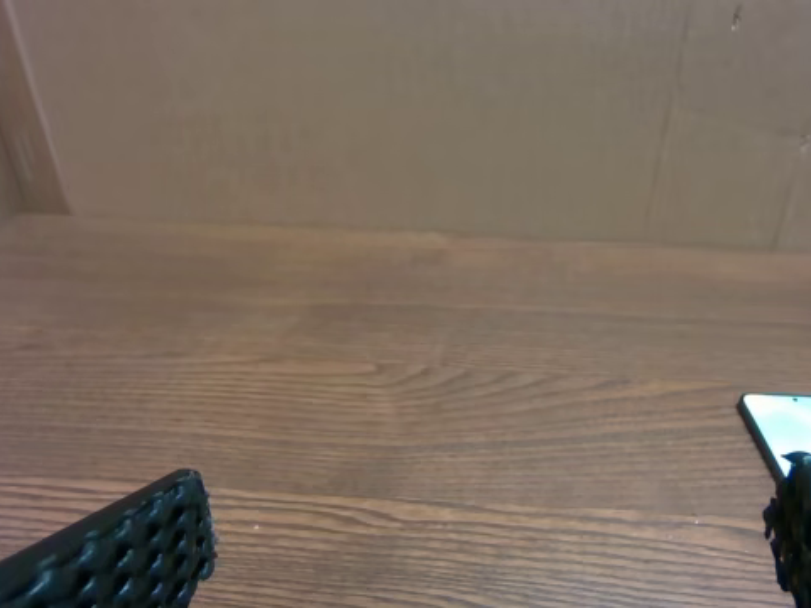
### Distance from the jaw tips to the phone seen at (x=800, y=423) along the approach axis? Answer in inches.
About 8.2 inches along the axis.

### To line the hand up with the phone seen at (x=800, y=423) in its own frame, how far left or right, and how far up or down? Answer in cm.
You'd move 20.7 centimetres to the right and 14.8 centimetres down.

